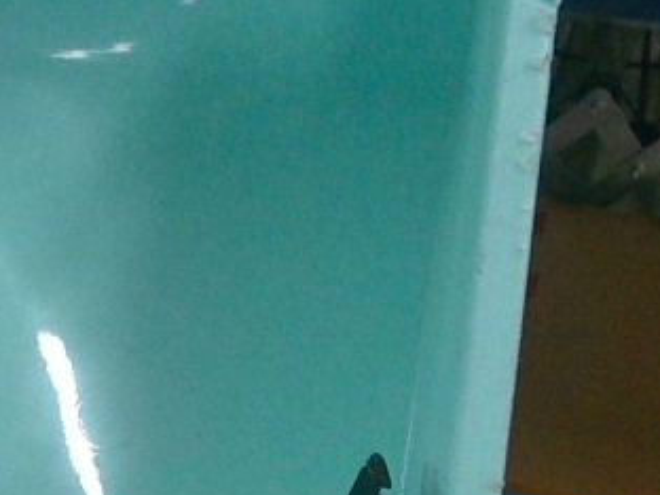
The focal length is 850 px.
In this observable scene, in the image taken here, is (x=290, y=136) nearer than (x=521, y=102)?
No

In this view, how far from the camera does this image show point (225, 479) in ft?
0.532

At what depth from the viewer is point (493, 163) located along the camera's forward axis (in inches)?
2.57

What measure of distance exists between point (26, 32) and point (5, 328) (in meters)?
0.063

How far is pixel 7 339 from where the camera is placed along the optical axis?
0.565 feet

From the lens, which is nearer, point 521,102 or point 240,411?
point 521,102

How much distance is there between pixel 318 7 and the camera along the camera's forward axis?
173 mm

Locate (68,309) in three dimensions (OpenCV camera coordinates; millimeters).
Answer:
(-54, 13, 173)

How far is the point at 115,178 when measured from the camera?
17.7 centimetres

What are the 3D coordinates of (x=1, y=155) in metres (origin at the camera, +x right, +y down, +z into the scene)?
(-0.070, -0.019, 0.180)

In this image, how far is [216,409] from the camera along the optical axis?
0.542ft

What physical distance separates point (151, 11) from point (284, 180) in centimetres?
4.5

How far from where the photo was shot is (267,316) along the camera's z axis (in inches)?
6.64

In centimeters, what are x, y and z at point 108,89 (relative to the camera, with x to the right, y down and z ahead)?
(-4.7, -3.3, 17.9)

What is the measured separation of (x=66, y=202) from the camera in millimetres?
178

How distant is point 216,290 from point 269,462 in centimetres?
3.6

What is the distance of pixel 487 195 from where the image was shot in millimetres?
66

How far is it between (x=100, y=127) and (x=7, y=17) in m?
0.031

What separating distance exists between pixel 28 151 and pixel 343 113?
67 mm

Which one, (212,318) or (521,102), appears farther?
(212,318)
